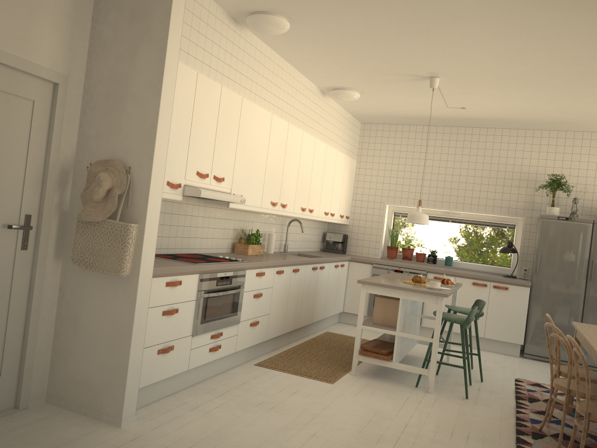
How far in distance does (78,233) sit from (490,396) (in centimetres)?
363

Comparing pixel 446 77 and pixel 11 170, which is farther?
pixel 446 77

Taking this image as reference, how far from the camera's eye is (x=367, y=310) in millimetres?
6987

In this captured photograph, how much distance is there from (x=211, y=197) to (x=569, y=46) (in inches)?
117

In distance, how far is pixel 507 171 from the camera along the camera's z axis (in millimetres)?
6920

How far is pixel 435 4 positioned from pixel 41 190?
9.26 feet

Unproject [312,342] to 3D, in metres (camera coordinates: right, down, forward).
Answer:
(0.15, 1.36, 5.77)

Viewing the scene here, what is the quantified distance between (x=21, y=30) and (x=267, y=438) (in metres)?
2.72

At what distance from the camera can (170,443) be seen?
2897 millimetres

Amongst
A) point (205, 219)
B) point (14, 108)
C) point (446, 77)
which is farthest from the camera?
point (446, 77)

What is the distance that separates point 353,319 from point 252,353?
8.59 feet

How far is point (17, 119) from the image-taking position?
291 centimetres

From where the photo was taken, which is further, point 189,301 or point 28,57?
point 189,301

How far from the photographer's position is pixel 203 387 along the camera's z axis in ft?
12.8

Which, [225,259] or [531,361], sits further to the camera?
[531,361]

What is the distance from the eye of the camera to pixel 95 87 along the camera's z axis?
3.23m

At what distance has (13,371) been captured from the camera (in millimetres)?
3058

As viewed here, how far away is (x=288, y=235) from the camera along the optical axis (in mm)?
6273

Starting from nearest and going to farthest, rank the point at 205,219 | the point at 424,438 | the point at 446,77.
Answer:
the point at 424,438, the point at 205,219, the point at 446,77

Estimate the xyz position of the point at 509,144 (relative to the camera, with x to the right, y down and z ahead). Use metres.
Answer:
(2.83, -1.02, 6.93)

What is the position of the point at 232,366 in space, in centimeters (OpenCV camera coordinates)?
(-56, 125, 445)

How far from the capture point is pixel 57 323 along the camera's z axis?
3251 millimetres

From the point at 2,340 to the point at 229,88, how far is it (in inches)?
96.9
